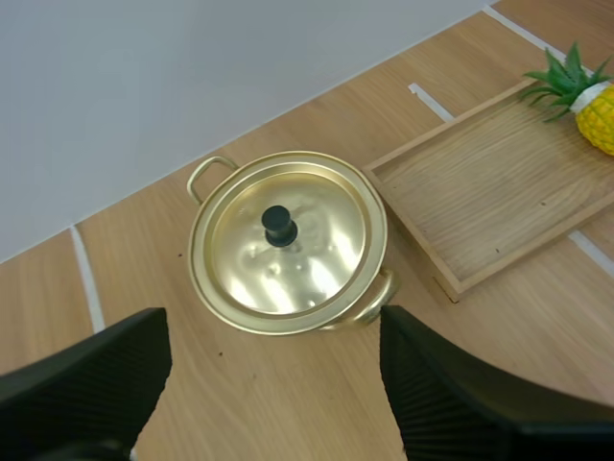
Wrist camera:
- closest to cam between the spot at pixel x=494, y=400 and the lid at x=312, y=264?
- The spot at pixel x=494, y=400, by the look of it.
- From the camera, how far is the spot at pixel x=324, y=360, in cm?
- It's roughly 33.1 cm from the lens.
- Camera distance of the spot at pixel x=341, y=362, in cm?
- Around 32.8 cm.
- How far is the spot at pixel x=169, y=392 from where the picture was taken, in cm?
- It's about 33.9 cm away.
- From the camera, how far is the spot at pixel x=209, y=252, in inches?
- Around 12.7 in.
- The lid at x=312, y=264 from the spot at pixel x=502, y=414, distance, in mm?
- roughly 244 mm
